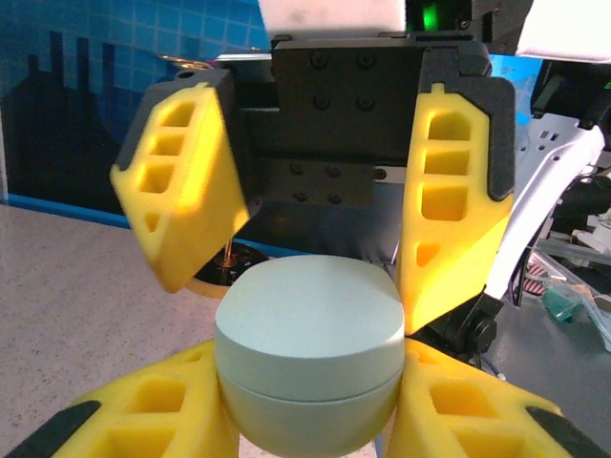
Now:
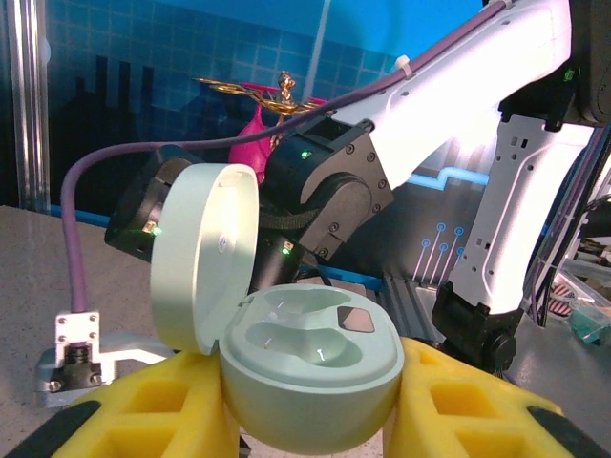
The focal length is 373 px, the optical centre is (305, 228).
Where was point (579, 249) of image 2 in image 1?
[552, 229]
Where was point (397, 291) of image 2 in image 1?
hidden
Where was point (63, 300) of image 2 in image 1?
[22, 297]
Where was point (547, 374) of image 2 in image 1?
[523, 353]
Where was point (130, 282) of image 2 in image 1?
[97, 275]
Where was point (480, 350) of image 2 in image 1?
[462, 336]
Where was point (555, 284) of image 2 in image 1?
[530, 264]
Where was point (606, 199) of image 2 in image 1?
[580, 179]
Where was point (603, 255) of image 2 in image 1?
[574, 233]
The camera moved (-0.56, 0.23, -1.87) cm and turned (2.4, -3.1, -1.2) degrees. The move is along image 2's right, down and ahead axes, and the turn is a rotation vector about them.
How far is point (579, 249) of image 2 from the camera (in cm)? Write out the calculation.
In image 1: (552, 229)
Lens distortion: small
With the camera's turn undone = (552, 229) rotated by (-2.4, 3.1, 1.2) degrees = (582, 251)
Disparity in x = 582 − 579 = 3 px, too small to triangulate
Estimated depth ≈ 119.5 cm
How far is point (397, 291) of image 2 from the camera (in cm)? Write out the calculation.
In image 1: hidden, so can't triangulate
Estimated depth ≈ 70.4 cm
